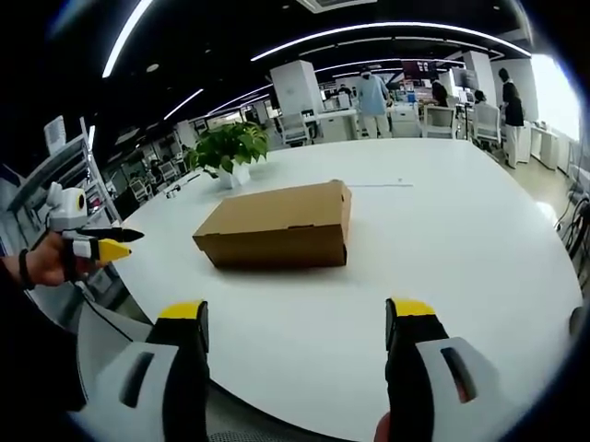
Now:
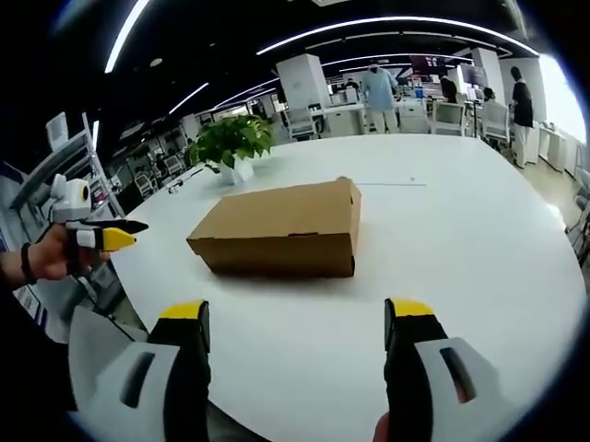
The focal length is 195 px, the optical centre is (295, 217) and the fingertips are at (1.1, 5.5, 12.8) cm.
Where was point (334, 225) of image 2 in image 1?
[328, 219]
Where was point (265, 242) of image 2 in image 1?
[265, 236]
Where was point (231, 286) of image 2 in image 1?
[234, 279]
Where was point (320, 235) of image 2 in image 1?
[315, 227]
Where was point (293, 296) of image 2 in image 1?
[291, 286]
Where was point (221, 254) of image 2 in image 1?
[224, 249]
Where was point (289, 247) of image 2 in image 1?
[287, 240]
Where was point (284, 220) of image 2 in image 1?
[283, 216]
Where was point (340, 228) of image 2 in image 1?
[333, 220]
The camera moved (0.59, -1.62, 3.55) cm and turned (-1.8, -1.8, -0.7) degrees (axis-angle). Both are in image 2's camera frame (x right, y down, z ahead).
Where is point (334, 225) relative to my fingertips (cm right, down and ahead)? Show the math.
Match in image 1: (328, 219)
Lens distortion: small
With the camera's turn undone = (328, 219) rotated by (1.8, 1.8, 0.7) degrees = (334, 213)
Shift in y = 213 - 225 = -12 px
Pixels from centre = 213 - 217 = -4 px
Depth = (focal length · move down - pixels from centre · move ahead) / shift = (195 · (-1.62) - (-4) · 3.55) / (-12) = (-315.9 - (-14.2)) / (-12) = -301.7 / (-12) = 25.1 cm
Right of the camera = (x - centre x) · depth / focal length = (334 - 295) · 25.1 / 195 = 5.0 cm
Down from the camera = (y - centre y) · depth / focal length = (225 - 217) · 25.1 / 195 = 1.0 cm
Offset = (right, down, depth) - fingertips = (5.0, 1.0, 25.1) - (1.1, 5.5, 12.8) = (3.9, -4.5, 12.3) cm
Between the fingers? no
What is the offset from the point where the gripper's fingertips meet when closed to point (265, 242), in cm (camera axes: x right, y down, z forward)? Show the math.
Match in image 1: (265, 236)
Lens distortion: small
With the camera's turn undone = (265, 236) rotated by (1.8, 1.8, 0.7) degrees = (271, 229)
Shift in y = 229 - 242 = -13 px
Pixels from centre = 229 - 217 = 12 px
Depth = (focal length · move down - pixels from centre · move ahead) / shift = (195 · (-1.62) - 12 · 3.55) / (-13) = (-315.9 - 42.6) / (-13) = -358.5 / (-13) = 27.6 cm
Right of the camera ≈ -4.5 cm
Down from the camera ≈ 3.6 cm
Offset = (right, down, depth) - fingertips = (-4.5, 3.6, 27.6) - (1.1, 5.5, 12.8) = (-5.6, -1.9, 14.8) cm
Between the fingers? no
